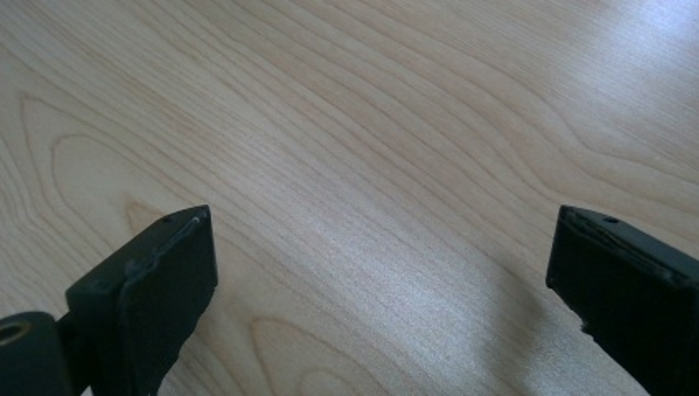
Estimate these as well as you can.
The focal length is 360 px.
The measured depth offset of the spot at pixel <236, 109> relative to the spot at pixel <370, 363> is 4 centimeters.
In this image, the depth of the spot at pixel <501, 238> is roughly 11 centimeters.
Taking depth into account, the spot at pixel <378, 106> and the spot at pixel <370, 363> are 9 centimeters apart.
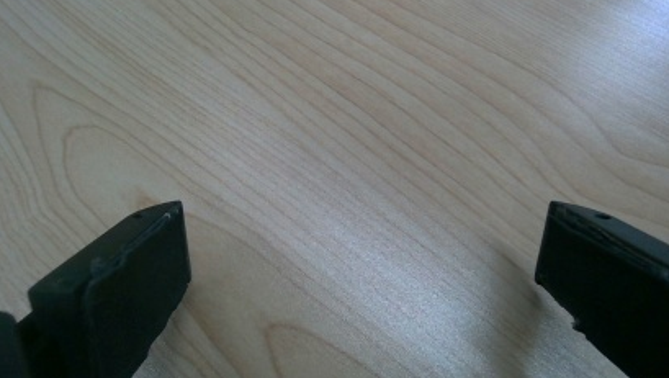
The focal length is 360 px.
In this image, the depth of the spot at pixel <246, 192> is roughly 11 centimeters.
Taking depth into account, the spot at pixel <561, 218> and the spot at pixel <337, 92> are 9 centimeters apart.
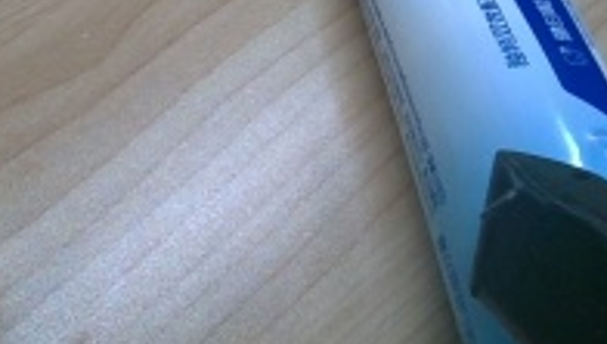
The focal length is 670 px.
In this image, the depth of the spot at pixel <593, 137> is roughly 12 centimeters.
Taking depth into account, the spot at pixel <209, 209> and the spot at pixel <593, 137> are 7 centimeters apart.
